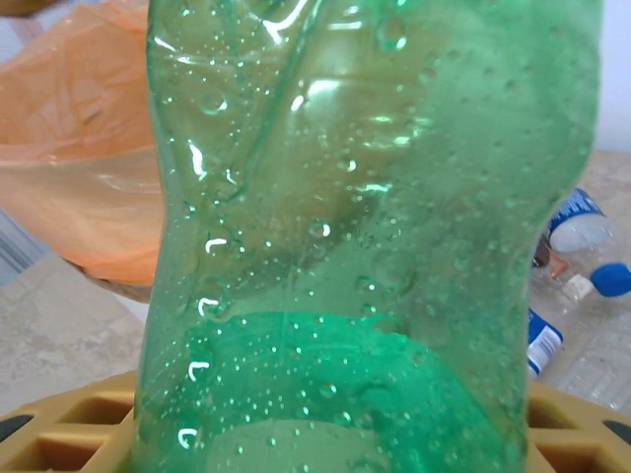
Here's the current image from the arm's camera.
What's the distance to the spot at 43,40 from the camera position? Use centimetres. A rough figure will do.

26 centimetres or so.

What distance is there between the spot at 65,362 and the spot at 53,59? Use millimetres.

Best guess: 341 millimetres.

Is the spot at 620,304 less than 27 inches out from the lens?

yes

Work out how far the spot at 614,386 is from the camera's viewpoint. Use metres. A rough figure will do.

Maybe 0.29 metres.

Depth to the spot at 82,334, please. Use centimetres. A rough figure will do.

I'd estimate 47 centimetres.

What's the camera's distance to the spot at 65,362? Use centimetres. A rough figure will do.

Looks like 44 centimetres.

